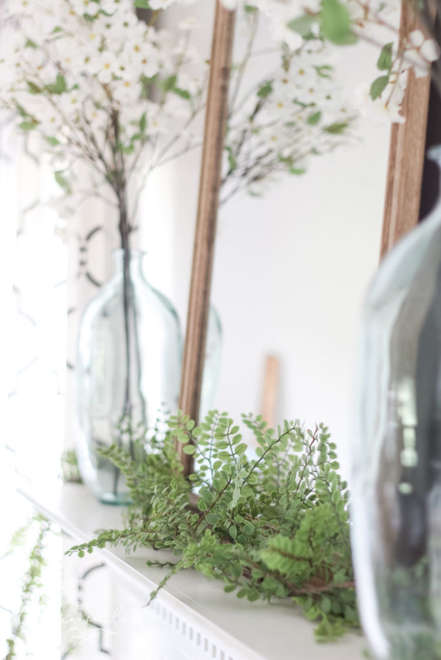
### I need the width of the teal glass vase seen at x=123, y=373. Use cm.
19 cm.

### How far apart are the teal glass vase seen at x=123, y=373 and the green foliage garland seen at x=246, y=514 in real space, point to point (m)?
0.54 m.

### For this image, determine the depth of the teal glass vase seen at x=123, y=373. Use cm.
176 cm.

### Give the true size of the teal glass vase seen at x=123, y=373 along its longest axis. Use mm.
461 mm.

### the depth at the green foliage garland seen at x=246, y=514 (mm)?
1298 mm.

